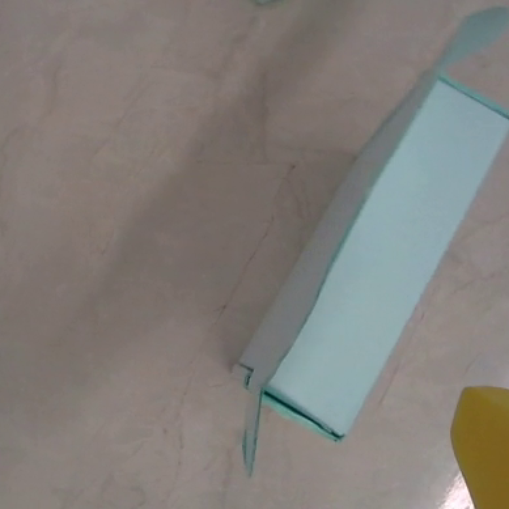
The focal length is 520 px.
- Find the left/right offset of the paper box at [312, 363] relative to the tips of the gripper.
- right by 4.4cm
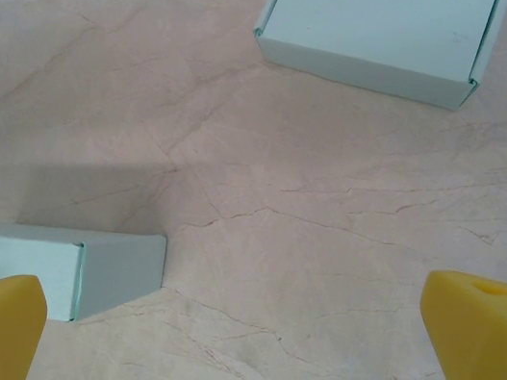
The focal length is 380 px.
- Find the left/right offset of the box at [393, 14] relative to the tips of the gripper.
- right by 11.3cm
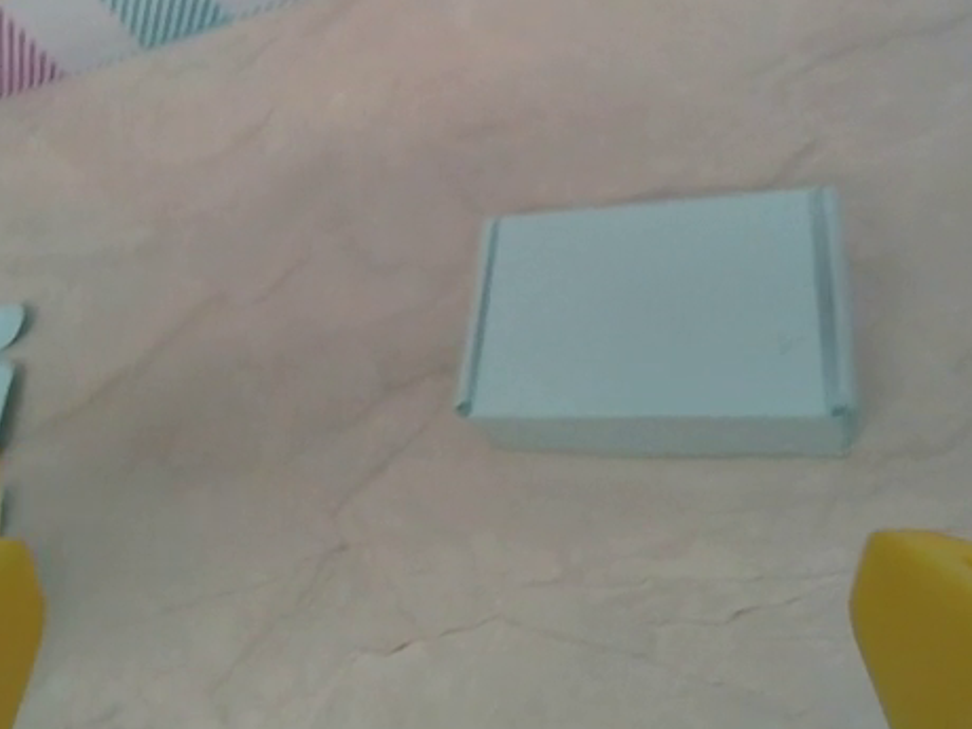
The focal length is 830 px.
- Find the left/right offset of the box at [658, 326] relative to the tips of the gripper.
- right by 9.1cm
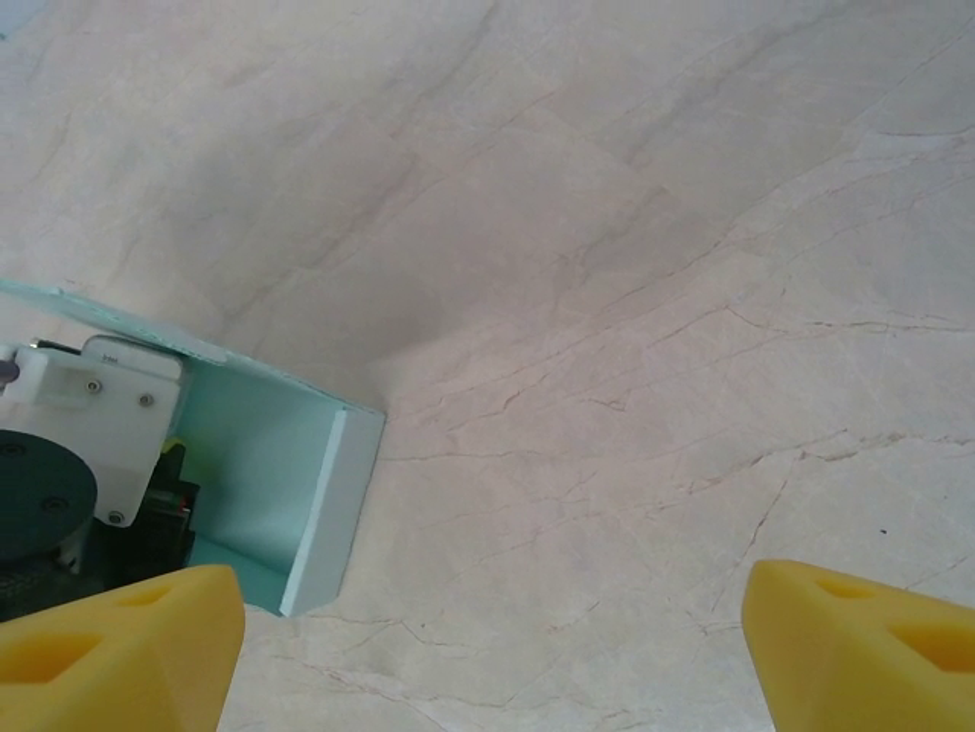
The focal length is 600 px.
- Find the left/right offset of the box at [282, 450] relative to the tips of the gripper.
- left by 11.5cm
